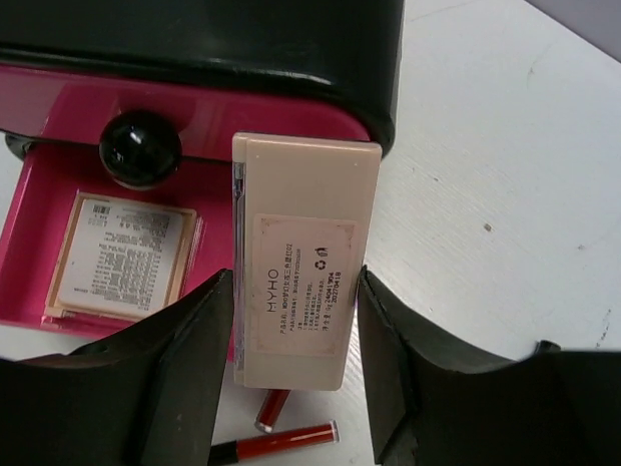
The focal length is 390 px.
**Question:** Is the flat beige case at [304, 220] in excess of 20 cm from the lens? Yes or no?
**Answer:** No.

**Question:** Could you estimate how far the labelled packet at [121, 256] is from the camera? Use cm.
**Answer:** 21.5 cm.

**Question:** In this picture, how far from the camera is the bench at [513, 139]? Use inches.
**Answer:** 13.0 in.

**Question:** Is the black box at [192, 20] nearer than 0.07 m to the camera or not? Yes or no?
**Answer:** No.

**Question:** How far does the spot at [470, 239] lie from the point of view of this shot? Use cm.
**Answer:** 30.3 cm.

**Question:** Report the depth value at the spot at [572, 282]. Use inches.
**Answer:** 11.5 in.

